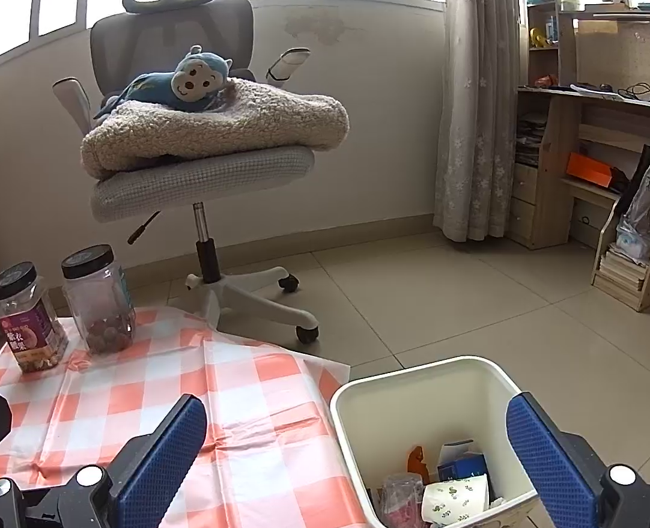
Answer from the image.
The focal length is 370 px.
The collected trash at (445,494) sits 38.1 cm from the camera.
A string stretched from the trash bin at (484,384) to the collected trash at (445,494) would measure 15.6 cm.
Of the spot at pixel (336,63) and the trash bin at (484,384), the camera is closer to the trash bin at (484,384).
The real-world distance between the spot at pixel (151,136) and the spot at pixel (545,141) is approximately 142.2 cm.
As far as I can tell, the spot at pixel (588,154) is 133.9 cm from the camera.
As the crow flies, the spot at pixel (187,126) to the spot at pixel (426,112) is 120.0 cm.
The spot at pixel (545,141) lies at roughly 128.0 cm from the camera.
